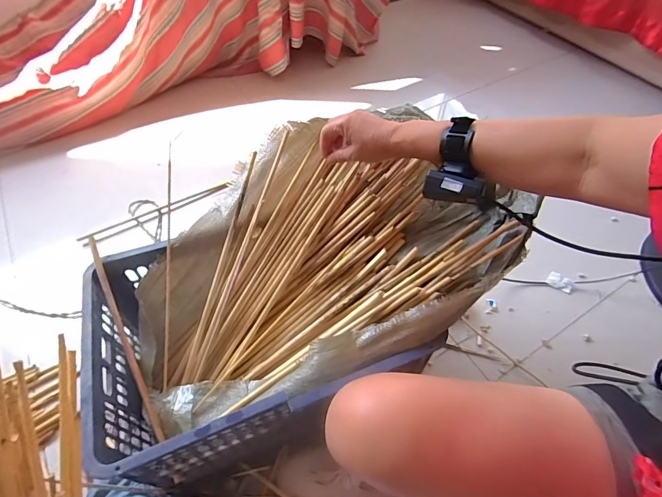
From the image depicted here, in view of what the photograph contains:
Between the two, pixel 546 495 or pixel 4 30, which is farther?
pixel 4 30

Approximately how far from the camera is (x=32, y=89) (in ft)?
3.728

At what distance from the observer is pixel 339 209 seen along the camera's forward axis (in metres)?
0.649

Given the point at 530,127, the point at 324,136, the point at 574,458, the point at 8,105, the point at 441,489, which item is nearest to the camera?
the point at 441,489

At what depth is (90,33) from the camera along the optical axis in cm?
115.0

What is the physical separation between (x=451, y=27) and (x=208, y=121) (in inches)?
46.79

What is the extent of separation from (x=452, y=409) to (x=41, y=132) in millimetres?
1458

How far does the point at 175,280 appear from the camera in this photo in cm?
67.6

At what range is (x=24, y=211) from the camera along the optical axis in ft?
3.621

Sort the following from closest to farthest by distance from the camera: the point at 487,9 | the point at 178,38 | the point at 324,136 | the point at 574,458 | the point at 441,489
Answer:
the point at 441,489 < the point at 574,458 < the point at 324,136 < the point at 178,38 < the point at 487,9

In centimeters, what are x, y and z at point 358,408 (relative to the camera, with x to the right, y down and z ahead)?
(2.3, 13.2, 32.1)

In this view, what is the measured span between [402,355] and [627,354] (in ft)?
1.987

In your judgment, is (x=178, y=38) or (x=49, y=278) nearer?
(x=49, y=278)

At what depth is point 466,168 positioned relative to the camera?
46.3 centimetres

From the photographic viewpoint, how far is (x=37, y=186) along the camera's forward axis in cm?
113.4

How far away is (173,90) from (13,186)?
0.617 meters

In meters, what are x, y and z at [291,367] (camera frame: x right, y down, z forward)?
(-0.059, 0.175, 0.575)

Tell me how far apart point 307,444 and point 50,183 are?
1.058m

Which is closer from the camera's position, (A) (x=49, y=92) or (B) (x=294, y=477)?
(B) (x=294, y=477)

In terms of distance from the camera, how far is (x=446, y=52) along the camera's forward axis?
1.625 metres

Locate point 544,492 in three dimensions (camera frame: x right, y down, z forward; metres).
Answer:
(0.186, 0.212, 0.338)

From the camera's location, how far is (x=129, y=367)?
2.060 feet

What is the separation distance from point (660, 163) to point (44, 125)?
59.47 inches
